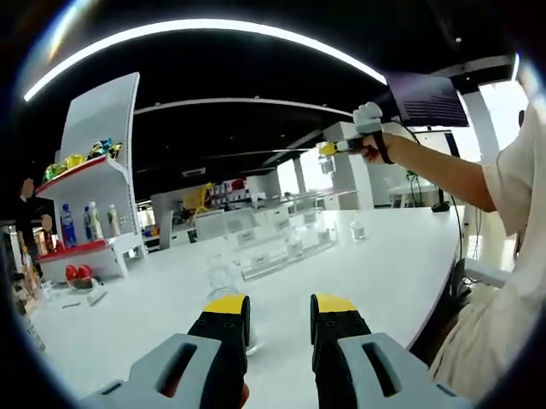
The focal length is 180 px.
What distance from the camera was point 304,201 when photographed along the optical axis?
9.964 ft

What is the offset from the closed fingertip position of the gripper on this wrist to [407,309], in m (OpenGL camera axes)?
(0.186, -0.095, -0.052)

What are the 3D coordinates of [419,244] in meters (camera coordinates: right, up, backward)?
(0.373, -0.097, -0.364)

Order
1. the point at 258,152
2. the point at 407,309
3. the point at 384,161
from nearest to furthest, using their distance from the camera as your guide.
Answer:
the point at 407,309 → the point at 384,161 → the point at 258,152

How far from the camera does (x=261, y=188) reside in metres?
5.837

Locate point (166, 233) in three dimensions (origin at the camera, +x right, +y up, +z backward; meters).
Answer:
(-1.063, -0.252, -1.472)

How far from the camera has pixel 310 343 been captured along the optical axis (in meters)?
0.180

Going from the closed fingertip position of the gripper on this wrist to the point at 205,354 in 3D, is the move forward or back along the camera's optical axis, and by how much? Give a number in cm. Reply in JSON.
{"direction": "back", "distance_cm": 8.1}

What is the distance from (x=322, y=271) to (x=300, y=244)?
0.419ft

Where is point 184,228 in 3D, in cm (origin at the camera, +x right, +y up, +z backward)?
(-141.2, -32.2, -245.1)

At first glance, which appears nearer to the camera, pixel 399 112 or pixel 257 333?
pixel 257 333

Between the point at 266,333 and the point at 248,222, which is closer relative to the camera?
the point at 266,333

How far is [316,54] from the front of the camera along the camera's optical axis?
198.7cm

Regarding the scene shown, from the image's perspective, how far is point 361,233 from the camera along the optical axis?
536mm

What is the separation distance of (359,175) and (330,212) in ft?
11.659

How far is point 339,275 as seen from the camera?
13.85 inches

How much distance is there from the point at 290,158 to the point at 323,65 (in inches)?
144.90

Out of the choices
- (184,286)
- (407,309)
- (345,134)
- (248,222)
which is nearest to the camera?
(407,309)

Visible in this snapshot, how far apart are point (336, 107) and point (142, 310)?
178.60 inches

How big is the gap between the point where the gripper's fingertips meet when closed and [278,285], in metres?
0.276

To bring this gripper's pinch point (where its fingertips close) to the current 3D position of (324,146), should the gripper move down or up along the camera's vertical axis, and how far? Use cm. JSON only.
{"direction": "up", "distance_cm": 21.4}

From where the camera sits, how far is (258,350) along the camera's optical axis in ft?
0.592

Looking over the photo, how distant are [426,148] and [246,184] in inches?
218.21

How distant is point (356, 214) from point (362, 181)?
381.5 cm

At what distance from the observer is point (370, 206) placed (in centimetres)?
439.3

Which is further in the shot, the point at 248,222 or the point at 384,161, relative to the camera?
the point at 248,222

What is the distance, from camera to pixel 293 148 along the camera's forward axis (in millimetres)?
5575
